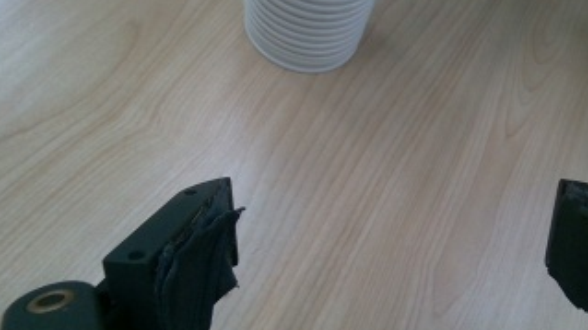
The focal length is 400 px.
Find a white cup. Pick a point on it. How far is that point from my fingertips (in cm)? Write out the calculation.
Where the fingertips would meet: pixel (386, 222), depth ~ 11.4 cm
White cup: pixel (306, 10), depth ~ 19.7 cm
Ahead = object depth - fingertip depth = 19.7 - 11.4 = 8.3 cm
Right of the fingertips ~ -3.2 cm
Down from the fingertips ~ -9.9 cm
Straight-line distance = sqrt(ahead**2 + right**2 + down**2) = sqrt(8.3**2 + (-3.2)**2 + (-9.9)**2) = 13.3 cm
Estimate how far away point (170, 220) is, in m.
0.071
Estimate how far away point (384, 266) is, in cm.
20.8
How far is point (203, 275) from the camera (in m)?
0.074
